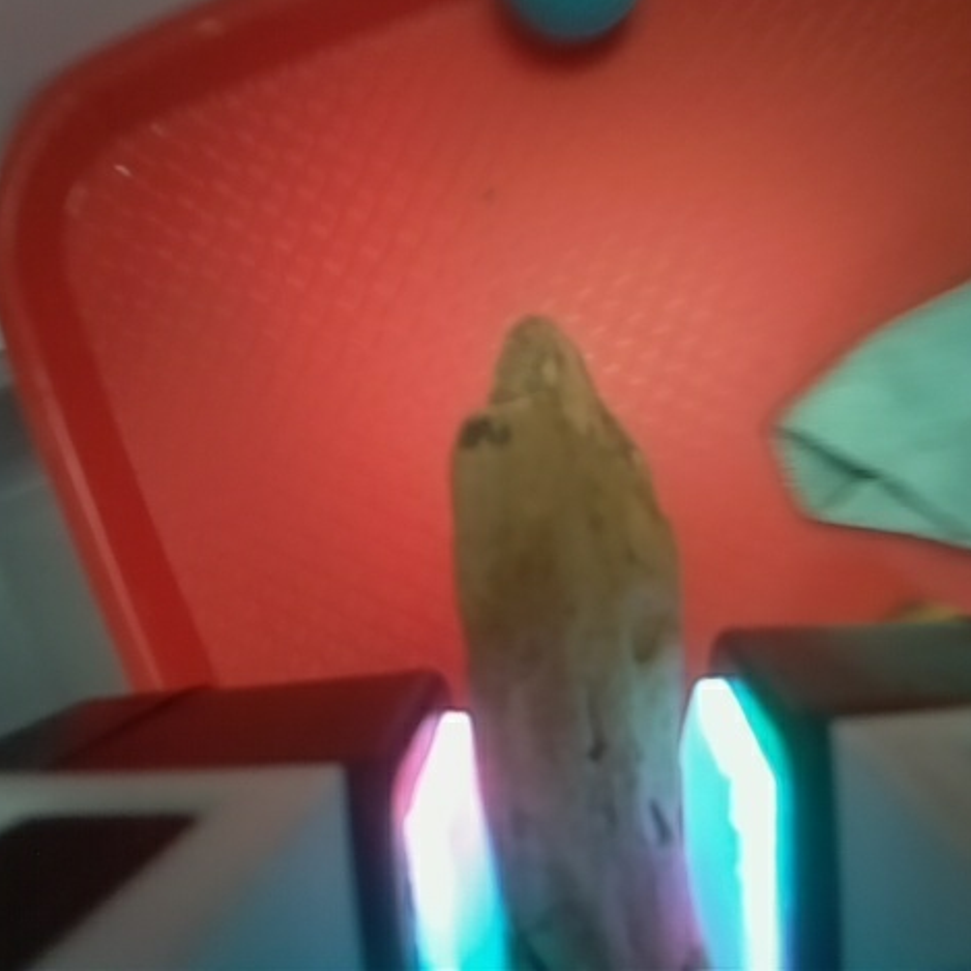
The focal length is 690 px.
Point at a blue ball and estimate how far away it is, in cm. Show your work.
Position in the image: (570, 9)
Edge pixels: (514, 10), (628, 10)
Span in the image = 628 − 514 = 114 px
Physical span ≈ 2.9 cm
Distance = focal length × physical span / span in the image = 690 × 2.9 / 114 = 17.6 cm
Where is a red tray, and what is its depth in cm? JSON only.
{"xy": [280, 216], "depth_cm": 18.5}
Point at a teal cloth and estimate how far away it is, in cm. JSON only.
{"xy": [920, 437], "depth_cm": 18.4}
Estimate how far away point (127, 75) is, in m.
0.171
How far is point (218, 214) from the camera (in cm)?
18.5
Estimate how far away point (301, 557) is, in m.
0.193
